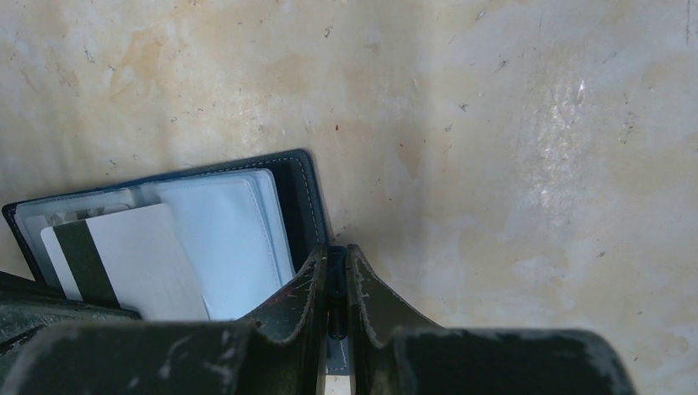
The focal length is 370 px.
Which one is less deep in the scene, the point at (543, 154) or the point at (244, 218)?
the point at (543, 154)
closer to camera: the point at (392, 376) or the point at (59, 234)?
the point at (392, 376)
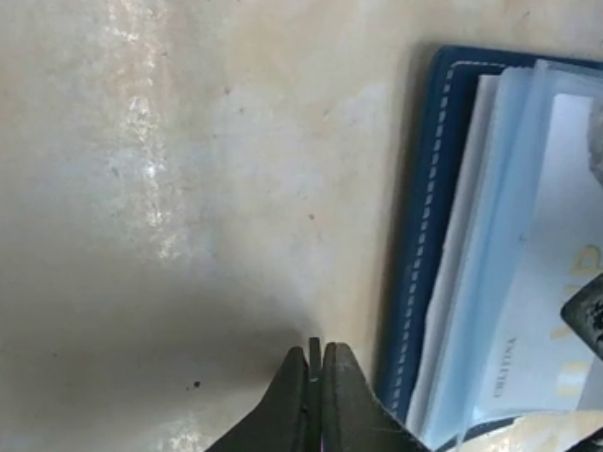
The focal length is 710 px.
Which one is less deep in the scene, the point at (531, 20) or the point at (84, 230)?
the point at (84, 230)
closer to camera: the point at (569, 221) or the point at (343, 25)?
the point at (343, 25)
